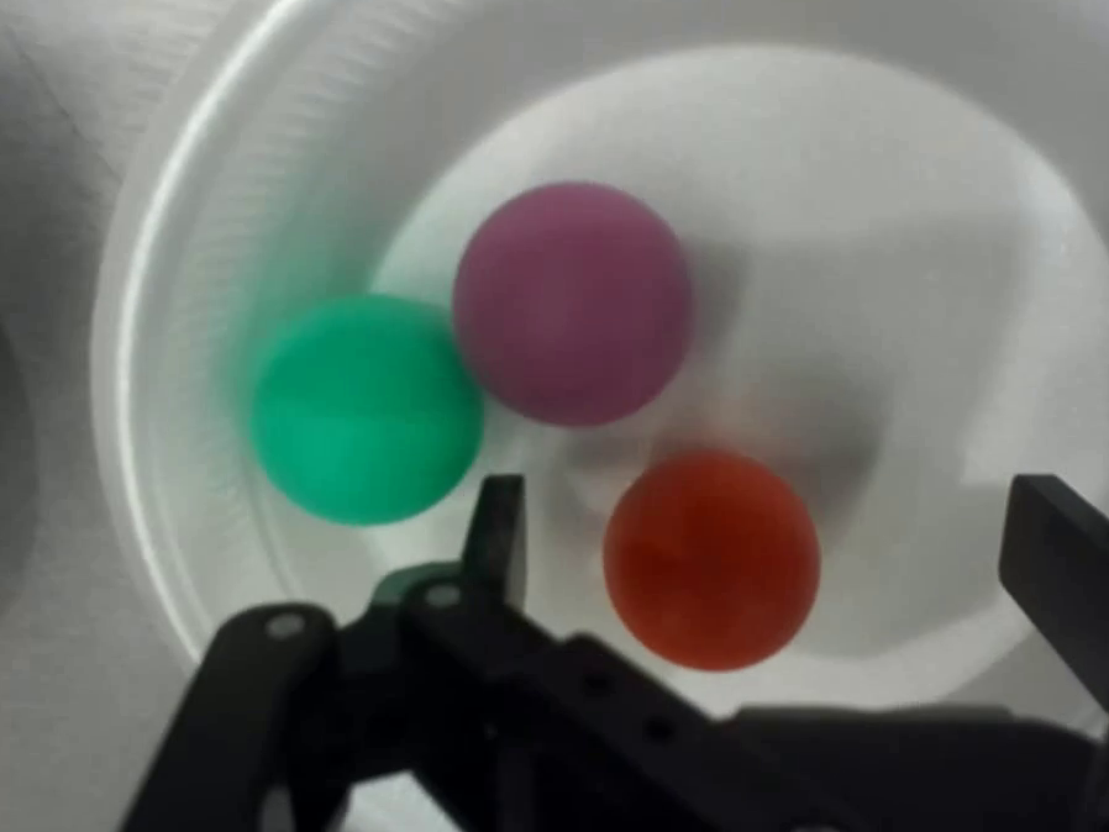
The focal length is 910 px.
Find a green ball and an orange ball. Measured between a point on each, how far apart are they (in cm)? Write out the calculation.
Green ball: pixel (369, 410), depth ≈ 15.4 cm
Orange ball: pixel (713, 561), depth ≈ 16.7 cm
Gap in the image plane ≈ 6.6 cm
Depth gap = 16.7 − 15.4 = 1.3 cm
Distance = √(gap in the image plane² + depth gap²) = √(6.6² + 1.3²) = 6.7 cm
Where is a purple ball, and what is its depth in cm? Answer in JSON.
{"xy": [572, 303], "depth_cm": 14.0}
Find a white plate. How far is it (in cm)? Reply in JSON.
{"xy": [146, 315], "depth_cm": 15.9}
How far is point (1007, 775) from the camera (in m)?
0.088
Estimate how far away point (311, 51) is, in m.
0.145
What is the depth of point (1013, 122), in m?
0.161
